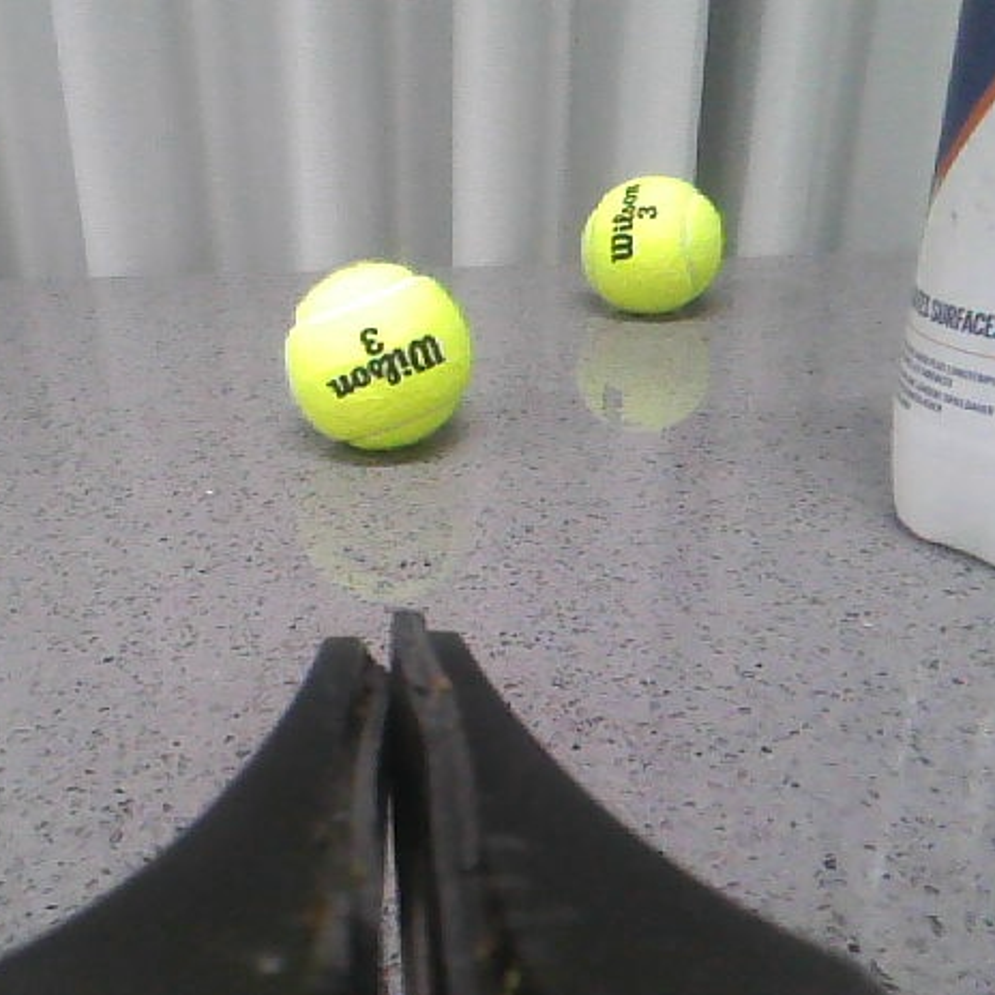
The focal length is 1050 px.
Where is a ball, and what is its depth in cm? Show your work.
Location: (652, 234)
Edge pixels: (582, 244), (721, 244)
Size in the image = 721 − 582 = 139 px
Physical size ≈ 6.5 cm
Depth = focal length × physical size / size in the image = 1050 × 6.5 / 139 = 49.1 cm
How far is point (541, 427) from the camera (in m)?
0.404
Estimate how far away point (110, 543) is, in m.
0.328
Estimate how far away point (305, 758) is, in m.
0.084
